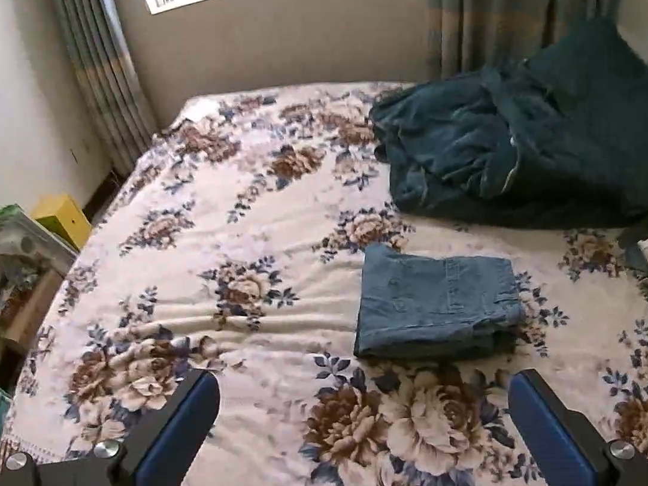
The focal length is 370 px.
What's the span of the folded jeans at (x=434, y=305) along its longest direction?
1: 49 cm 2: 17 cm 3: 10 cm 4: 29 cm
4

From the camera, how far is the folded jeans at (x=434, y=305)?
1: 100 cm 2: 64 cm 3: 40 cm
2

